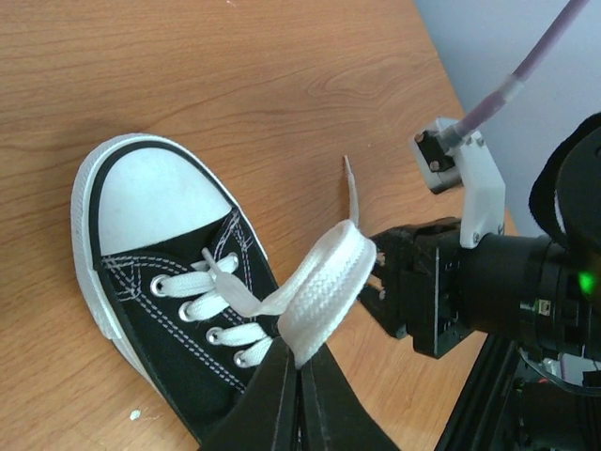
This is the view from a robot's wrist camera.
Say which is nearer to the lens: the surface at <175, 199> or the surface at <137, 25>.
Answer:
the surface at <175, 199>
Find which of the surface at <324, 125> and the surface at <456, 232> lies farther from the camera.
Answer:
the surface at <324, 125>
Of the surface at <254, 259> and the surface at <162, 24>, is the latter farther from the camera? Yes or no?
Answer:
yes
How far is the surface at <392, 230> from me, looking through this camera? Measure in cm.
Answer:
21.3 centimetres
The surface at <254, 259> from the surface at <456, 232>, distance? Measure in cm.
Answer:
11.3 centimetres
